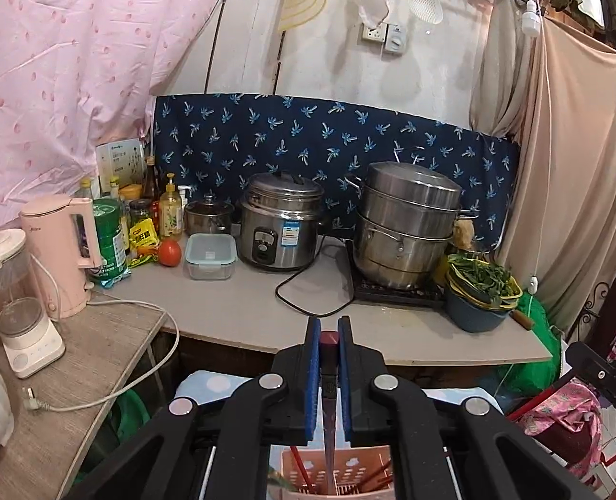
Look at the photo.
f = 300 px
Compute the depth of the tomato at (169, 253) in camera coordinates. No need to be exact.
I'd estimate 0.80 m.
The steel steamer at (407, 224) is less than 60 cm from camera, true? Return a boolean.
false
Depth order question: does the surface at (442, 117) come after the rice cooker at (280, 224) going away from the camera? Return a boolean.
true
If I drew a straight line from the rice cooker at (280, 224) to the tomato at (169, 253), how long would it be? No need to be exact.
The distance is about 0.34 m.
